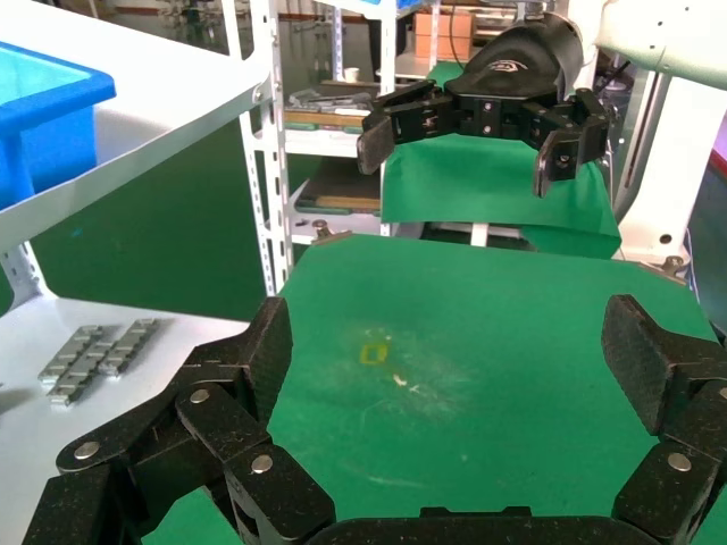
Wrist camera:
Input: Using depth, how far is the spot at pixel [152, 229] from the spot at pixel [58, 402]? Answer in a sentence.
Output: The estimated distance from the spot at pixel [58, 402] to the spot at pixel [152, 229] is 2.18 metres.
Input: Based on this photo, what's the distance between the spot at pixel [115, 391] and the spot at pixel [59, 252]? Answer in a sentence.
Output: Measured point to point, the spot at pixel [115, 391] and the spot at pixel [59, 252] are 2.14 metres apart.
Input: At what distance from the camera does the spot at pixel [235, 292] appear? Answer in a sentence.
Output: The z-distance from the camera to the spot at pixel [235, 292] is 2.27 metres.
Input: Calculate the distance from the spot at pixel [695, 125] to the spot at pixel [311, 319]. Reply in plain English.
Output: Straight-line distance, the spot at pixel [695, 125] to the spot at pixel [311, 319]: 1.86 metres.
